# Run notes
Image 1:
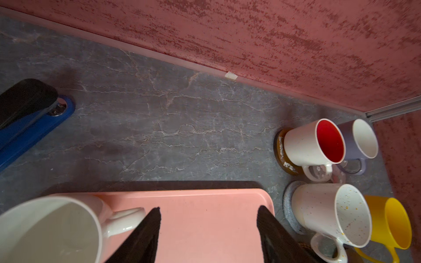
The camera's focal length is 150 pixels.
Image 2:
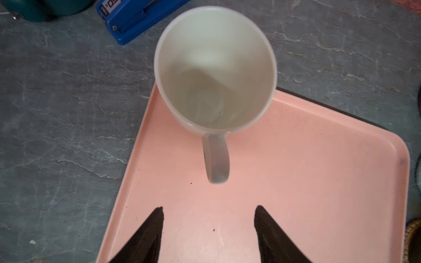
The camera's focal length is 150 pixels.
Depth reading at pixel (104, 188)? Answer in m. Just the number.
0.175
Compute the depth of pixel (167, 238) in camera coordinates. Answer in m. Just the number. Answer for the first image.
0.230
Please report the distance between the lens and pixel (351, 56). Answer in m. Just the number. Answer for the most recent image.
0.244
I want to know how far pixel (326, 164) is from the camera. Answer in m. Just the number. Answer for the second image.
0.214
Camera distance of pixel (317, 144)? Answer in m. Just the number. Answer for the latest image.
0.214
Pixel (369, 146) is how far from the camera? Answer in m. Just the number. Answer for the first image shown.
0.359
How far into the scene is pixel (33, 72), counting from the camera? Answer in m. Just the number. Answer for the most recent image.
0.178
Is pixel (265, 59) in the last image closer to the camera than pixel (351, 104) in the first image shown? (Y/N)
Y
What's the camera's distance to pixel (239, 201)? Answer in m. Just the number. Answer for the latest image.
0.192
